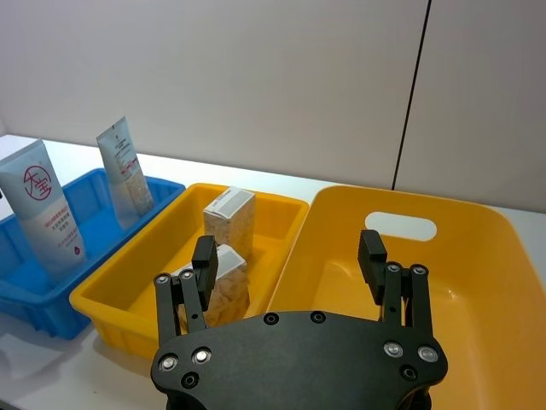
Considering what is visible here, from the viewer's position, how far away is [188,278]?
5.93 inches

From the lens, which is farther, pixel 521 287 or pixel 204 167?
pixel 204 167

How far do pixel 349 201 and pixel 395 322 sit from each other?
280mm

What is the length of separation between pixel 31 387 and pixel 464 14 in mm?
667

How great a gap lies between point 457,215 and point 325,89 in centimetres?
29.6

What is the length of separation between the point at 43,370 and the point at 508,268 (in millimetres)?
468

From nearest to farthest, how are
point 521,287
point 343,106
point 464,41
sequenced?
1. point 521,287
2. point 464,41
3. point 343,106

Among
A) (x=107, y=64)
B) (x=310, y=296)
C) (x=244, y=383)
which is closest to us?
(x=244, y=383)

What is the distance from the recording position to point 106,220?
52.5 centimetres

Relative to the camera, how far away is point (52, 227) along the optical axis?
0.367 m

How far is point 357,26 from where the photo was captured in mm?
493

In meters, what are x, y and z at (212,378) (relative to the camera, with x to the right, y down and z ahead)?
(-0.018, 0.052, 0.100)

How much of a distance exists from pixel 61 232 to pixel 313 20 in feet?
1.482

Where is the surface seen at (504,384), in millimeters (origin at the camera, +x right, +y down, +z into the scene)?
(202, 159, 291)

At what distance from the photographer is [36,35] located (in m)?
0.658

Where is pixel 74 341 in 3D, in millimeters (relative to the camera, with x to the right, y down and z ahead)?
(-214, 147, 354)

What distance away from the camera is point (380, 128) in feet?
1.850

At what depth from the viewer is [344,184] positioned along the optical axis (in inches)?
25.15

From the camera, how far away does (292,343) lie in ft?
0.359

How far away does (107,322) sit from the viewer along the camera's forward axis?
0.964 ft

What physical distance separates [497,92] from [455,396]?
1.371ft

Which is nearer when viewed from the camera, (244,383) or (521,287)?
(244,383)

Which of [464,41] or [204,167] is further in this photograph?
[204,167]
